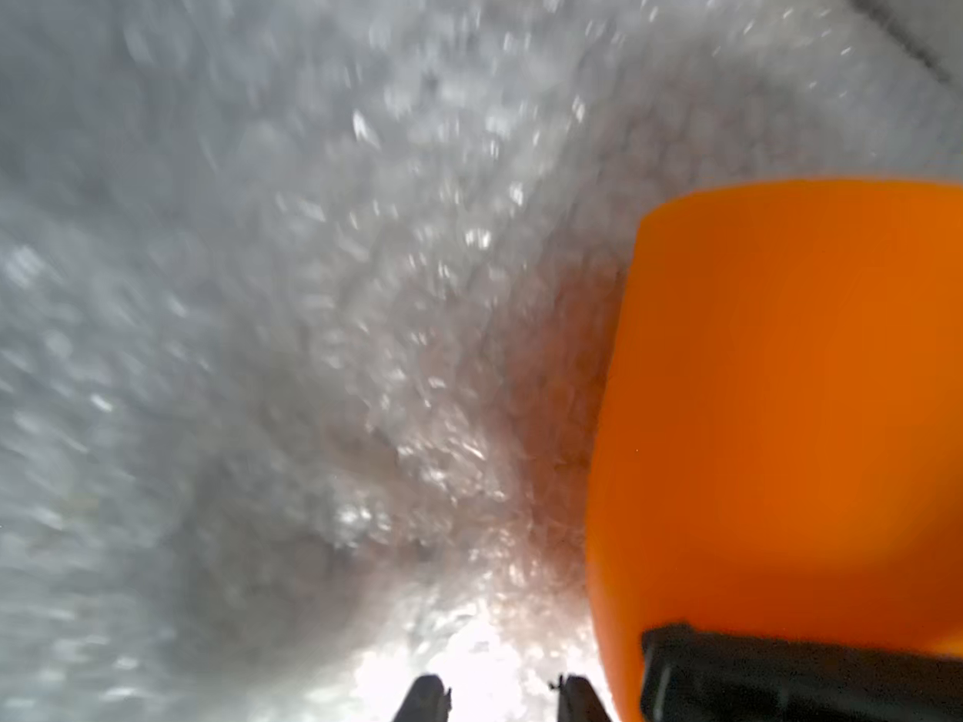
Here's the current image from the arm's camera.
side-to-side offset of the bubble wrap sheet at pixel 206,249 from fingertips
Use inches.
left: 2.1 inches
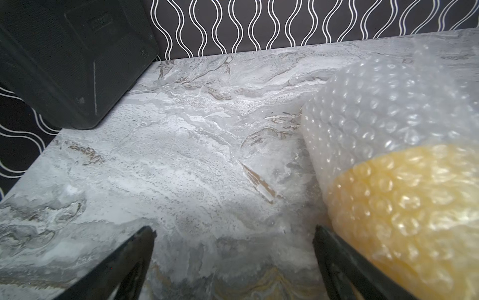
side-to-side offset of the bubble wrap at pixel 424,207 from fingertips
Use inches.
right: 3.4 inches
